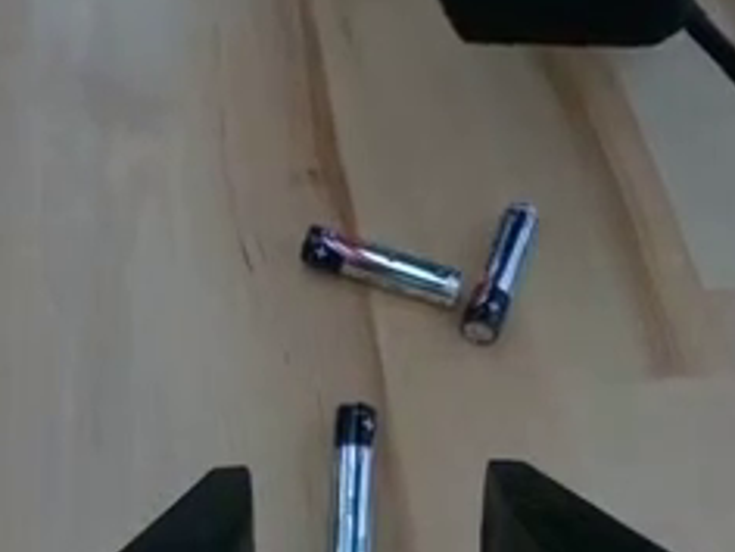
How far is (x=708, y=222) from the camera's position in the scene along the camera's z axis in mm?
306

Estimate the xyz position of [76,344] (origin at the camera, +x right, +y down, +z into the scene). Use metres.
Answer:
(-0.076, 0.018, 0.257)

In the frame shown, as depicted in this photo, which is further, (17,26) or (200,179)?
(17,26)

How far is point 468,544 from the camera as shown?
0.240m

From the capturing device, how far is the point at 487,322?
269 millimetres

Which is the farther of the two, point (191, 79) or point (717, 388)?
point (191, 79)

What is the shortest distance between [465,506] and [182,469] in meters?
0.069

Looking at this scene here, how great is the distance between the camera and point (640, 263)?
29.5 centimetres

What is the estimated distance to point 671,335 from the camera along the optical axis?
0.924 ft

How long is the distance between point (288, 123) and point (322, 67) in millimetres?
27

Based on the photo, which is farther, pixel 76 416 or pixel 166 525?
pixel 76 416

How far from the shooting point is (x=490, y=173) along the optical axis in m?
0.307

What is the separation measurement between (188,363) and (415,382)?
58mm

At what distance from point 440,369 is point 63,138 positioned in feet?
0.425

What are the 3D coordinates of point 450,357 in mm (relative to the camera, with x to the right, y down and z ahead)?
(21, 21, 269)

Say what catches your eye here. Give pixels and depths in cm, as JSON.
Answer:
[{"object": "loose battery", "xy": [350, 491], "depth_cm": 23.6}]

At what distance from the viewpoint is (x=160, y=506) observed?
9.26 inches

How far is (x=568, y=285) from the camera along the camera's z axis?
0.943 feet
